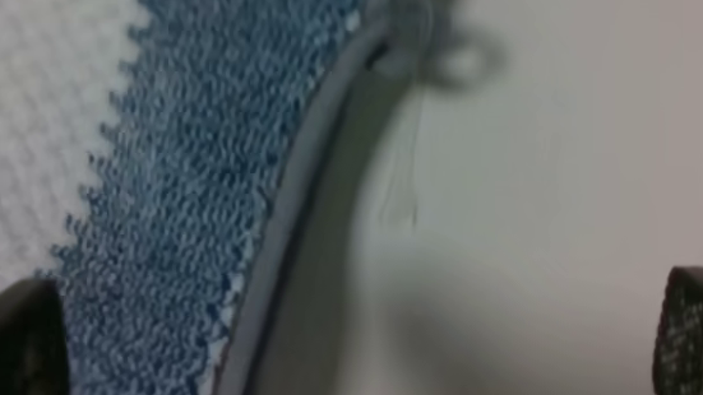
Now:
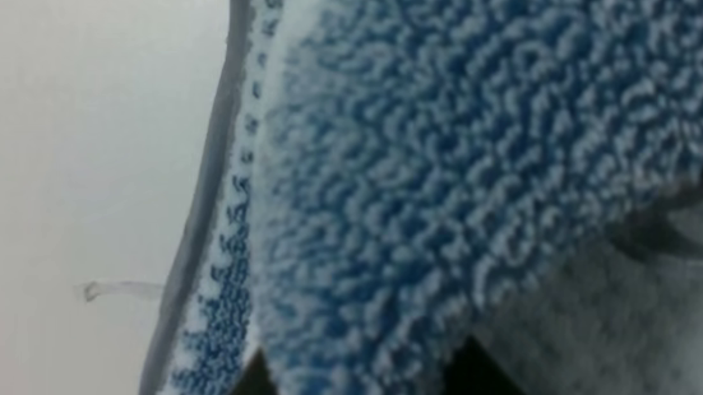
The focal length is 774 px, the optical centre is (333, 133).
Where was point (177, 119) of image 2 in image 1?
out of view
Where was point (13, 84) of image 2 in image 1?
out of view
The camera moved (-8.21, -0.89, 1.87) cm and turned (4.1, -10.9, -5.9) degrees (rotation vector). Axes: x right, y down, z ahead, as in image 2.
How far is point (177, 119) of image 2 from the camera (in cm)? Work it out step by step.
Match in image 1: out of view, so can't triangulate
Estimated depth ~ 22.9 cm
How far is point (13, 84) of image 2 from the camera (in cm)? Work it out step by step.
Match in image 1: out of view, so can't triangulate
Estimated depth ~ 24.2 cm
